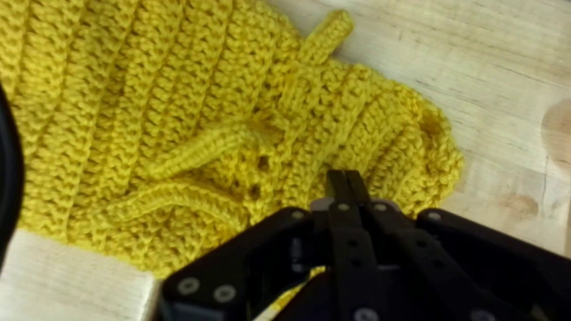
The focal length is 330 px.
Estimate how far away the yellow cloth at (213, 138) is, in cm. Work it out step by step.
Real size ≈ 22.6 cm
Edges: (22, 138), (451, 138)
Size in pixels = 451 − 22 = 429 px
Depth = focal length × real size / size in pixels = 330 × 22.6 / 429 = 17.4 cm
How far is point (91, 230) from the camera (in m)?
0.174
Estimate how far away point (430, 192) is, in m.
0.179
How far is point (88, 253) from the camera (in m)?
0.198
